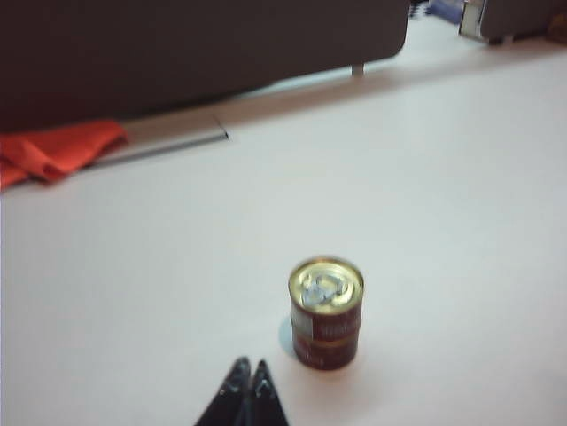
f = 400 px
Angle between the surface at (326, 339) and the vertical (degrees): 1 deg
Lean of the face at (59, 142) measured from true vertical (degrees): 87 deg
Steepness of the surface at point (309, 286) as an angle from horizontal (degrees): 1 deg
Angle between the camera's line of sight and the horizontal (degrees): 38 deg
